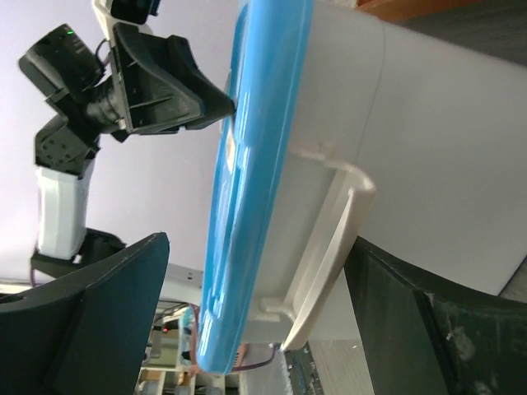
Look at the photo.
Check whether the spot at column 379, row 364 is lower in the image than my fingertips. Yes.
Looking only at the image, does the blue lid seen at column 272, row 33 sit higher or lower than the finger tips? In the image, the blue lid seen at column 272, row 33 appears higher than the finger tips.
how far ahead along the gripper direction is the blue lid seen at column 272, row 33 3.0 cm ahead.
